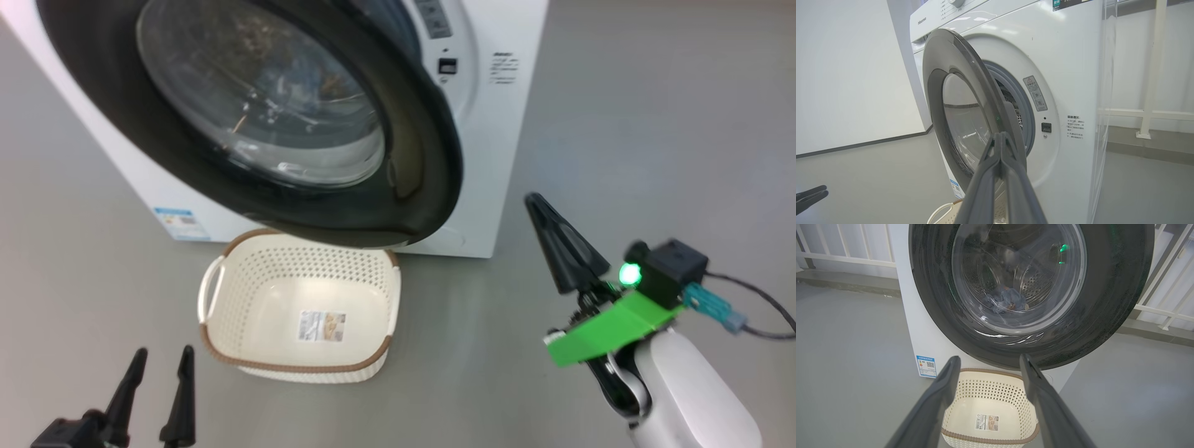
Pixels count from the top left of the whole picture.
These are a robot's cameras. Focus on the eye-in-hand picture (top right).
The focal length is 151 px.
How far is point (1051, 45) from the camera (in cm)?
26.0
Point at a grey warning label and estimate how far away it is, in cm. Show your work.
Location: (1036, 92)
Endpoints: (1028, 77), (1044, 110)
Size in the image = √((1044 - 1028)² + (110 - 77)²) = 37 px
Actual size ≈ 8.0 cm
Depth = focal length × actual size / size in the image = 151 × 8.0 / 37 = 32.6 cm
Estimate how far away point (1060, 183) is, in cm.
33.3
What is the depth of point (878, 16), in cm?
134.7
